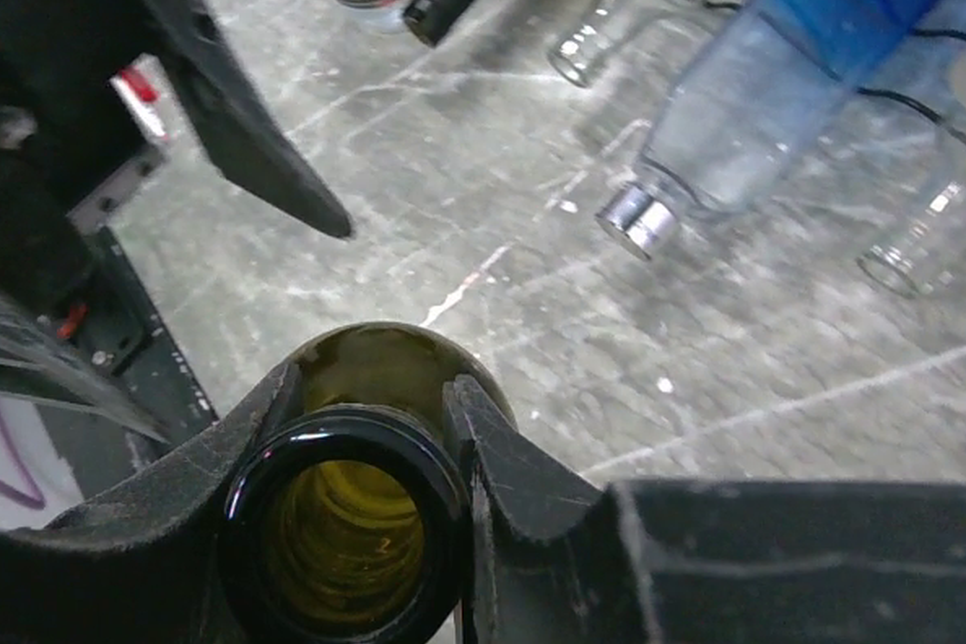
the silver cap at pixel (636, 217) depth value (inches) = 13
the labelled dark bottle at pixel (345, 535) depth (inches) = 5
